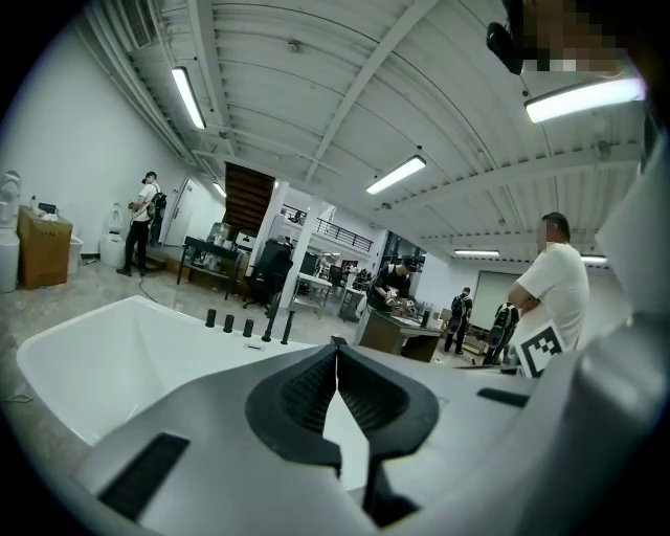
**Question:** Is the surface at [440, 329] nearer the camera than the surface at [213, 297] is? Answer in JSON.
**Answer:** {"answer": true}

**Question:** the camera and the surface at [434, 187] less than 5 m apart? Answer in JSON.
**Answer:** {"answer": true}

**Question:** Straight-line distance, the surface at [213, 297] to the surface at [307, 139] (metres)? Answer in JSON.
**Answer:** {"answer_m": 3.10}

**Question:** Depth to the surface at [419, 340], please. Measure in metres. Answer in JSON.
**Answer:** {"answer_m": 1.80}

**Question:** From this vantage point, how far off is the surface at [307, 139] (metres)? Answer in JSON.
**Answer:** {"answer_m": 2.16}

